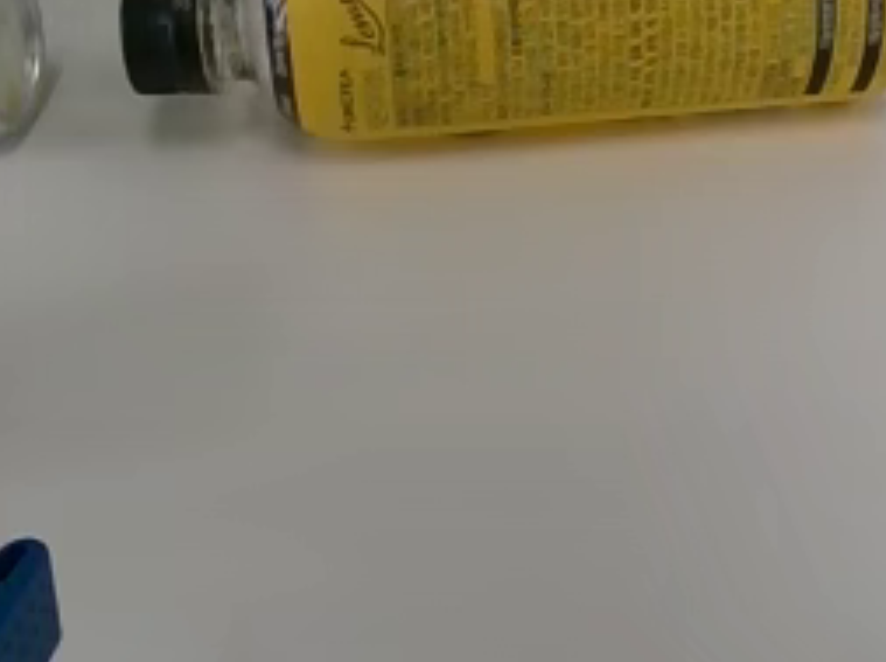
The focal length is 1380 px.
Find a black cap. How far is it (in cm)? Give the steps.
Location: (162, 40)
Edge pixels: (120, 37), (197, 34)
Size in pixels = sqrt((197 - 120)**2 + (37 - 34)**2) = 77 px
Real size ~ 2.0 cm
Distance = focal length * real size / size in pixels = 1380 * 2.0 / 77 = 35.8 cm
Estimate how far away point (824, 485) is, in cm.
27.4
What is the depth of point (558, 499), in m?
0.27
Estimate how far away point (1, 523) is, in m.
0.27
